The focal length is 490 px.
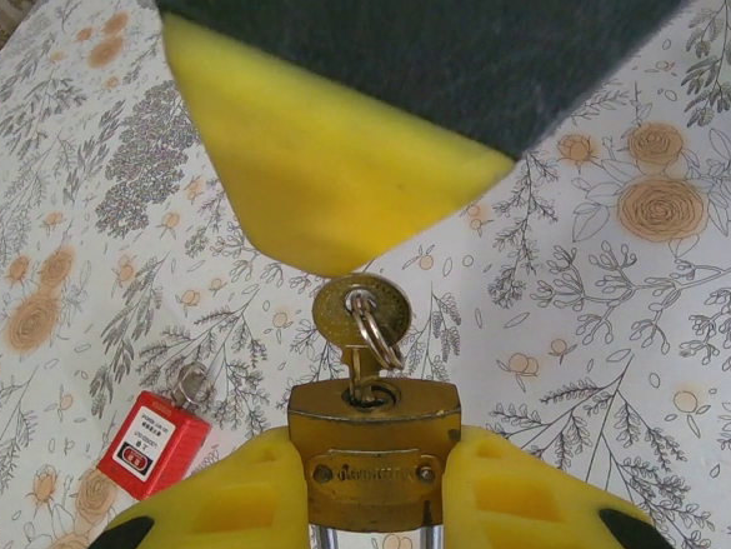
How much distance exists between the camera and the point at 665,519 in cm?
18.9

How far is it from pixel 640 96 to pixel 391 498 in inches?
11.14

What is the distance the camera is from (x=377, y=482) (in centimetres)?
8.2

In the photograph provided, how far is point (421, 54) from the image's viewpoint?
4.3cm

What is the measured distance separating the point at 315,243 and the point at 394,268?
0.210 metres

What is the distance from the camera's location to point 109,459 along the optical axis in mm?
250

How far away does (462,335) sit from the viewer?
0.246 metres

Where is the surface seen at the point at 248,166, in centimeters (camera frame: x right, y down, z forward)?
(-1.3, -1.2, 5.3)

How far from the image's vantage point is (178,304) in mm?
308

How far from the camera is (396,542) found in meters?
0.213

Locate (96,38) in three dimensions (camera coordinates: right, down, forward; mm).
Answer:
(-272, -239, 490)

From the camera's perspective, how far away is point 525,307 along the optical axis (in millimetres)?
243

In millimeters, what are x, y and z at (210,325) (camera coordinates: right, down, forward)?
(-94, 31, 293)

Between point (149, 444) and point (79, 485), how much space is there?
66 millimetres

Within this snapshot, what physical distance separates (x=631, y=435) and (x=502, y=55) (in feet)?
0.691

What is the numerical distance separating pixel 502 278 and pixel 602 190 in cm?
7.2

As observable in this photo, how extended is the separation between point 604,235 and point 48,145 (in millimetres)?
453

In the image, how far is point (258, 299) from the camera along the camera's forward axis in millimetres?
292

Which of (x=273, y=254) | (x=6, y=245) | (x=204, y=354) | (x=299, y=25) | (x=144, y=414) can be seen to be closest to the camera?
(x=299, y=25)

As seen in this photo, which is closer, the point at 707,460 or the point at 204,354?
the point at 707,460

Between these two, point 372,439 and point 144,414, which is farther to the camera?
point 144,414

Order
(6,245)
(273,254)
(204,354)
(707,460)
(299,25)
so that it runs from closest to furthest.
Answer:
(299,25), (273,254), (707,460), (204,354), (6,245)

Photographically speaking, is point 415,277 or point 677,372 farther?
point 415,277
